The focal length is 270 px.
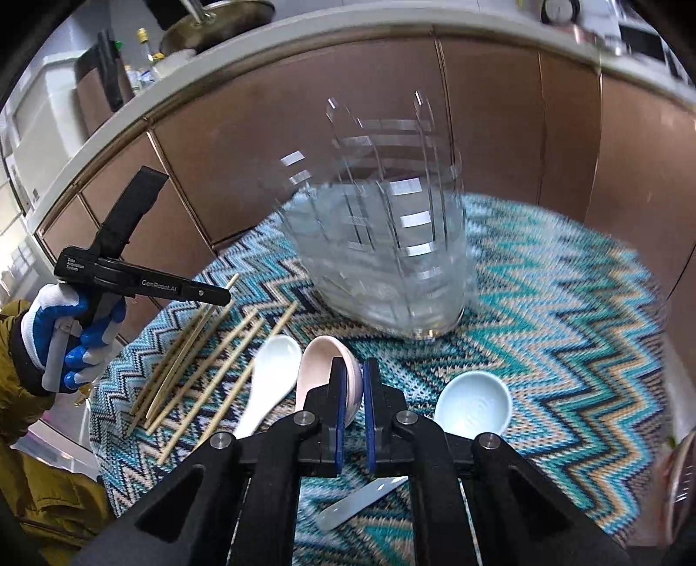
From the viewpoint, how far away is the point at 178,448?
0.599 feet

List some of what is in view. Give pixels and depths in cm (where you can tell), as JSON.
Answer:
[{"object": "pink ceramic spoon", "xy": [320, 362], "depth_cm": 14.2}, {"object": "white spoon", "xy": [274, 375], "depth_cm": 21.3}, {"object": "chopsticks", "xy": [202, 370], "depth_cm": 24.2}, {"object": "clear plastic holder", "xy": [383, 244]}, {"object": "pale blue spoon", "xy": [472, 403], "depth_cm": 15.4}]

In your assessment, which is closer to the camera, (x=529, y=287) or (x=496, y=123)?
(x=529, y=287)

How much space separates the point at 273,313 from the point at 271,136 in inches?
13.58

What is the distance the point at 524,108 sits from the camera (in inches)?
16.59

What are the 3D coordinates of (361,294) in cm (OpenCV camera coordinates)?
(0.5, -0.2, 19.9)

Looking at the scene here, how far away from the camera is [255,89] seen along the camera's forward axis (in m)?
0.340

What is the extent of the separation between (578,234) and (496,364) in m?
0.226

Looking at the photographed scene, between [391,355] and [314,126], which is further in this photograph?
[314,126]

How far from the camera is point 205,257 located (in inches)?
21.57

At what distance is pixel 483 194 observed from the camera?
0.582m

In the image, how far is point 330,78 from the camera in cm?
35.6

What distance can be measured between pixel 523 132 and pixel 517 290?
0.535m

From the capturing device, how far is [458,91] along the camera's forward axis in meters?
0.396

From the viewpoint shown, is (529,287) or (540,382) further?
(529,287)

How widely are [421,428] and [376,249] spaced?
11.2cm

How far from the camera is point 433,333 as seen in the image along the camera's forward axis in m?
0.200

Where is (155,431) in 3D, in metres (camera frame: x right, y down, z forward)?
(-0.209, 0.142, 0.198)
